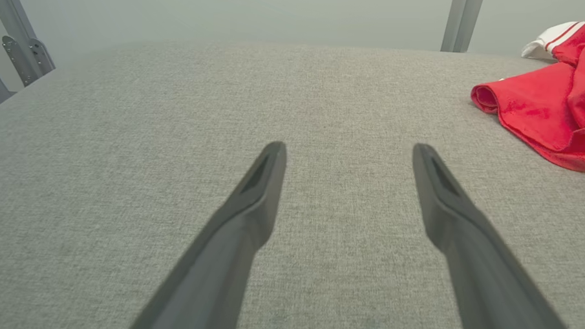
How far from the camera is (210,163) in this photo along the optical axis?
0.240 m

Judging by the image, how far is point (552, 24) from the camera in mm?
611

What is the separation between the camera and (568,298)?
0.504 feet

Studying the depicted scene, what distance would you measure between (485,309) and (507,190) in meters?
0.182

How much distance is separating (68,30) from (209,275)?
924 mm

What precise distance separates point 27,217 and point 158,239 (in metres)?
0.091

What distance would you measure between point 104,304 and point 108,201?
2.76 inches

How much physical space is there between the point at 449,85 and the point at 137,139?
0.297 m

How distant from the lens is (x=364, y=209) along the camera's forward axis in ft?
0.661

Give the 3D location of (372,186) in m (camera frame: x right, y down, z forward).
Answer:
(0.055, 0.015, 0.214)

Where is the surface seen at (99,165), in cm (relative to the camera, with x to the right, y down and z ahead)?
(-13.9, 0.0, 24.9)

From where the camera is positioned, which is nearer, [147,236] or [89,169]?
[147,236]

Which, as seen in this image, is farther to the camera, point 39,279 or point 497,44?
point 497,44

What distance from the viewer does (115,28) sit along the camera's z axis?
0.748 m

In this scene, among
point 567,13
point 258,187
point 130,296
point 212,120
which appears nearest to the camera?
point 258,187

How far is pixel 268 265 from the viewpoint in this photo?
18.3 cm

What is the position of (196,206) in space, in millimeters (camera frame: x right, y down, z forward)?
(-60, 26, 214)

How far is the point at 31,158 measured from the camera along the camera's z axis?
26.3 cm

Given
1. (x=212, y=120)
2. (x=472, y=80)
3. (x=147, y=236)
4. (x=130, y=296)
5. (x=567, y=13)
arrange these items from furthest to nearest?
(x=567, y=13) → (x=472, y=80) → (x=212, y=120) → (x=147, y=236) → (x=130, y=296)

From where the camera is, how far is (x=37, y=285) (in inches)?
7.36

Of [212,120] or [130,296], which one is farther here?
[212,120]

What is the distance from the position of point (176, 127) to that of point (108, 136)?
0.053 m

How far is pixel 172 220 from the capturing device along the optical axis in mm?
209
